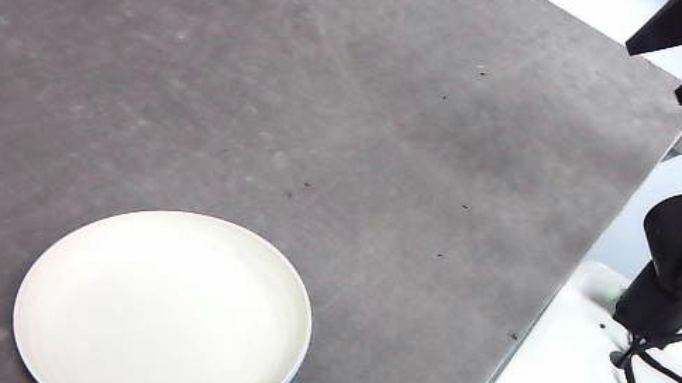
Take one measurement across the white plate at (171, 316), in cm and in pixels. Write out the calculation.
Physical size ≈ 21.2 cm
Edge pixels: (18, 295), (306, 350)
Size in the image = √((306 - 18)² + (350 - 295)²) = 293 px
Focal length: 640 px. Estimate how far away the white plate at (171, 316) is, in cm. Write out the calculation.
Distance from the camera = focal length × physical size / size in the image = 640 × 21.2 / 293 = 46.3 cm
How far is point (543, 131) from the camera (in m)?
0.794
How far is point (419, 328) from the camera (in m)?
0.557
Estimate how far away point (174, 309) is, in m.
0.504
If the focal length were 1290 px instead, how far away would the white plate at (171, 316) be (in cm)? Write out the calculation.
Distance from the camera = focal length × physical size / size in the image = 1290 × 21.2 / 293 = 93.3 cm
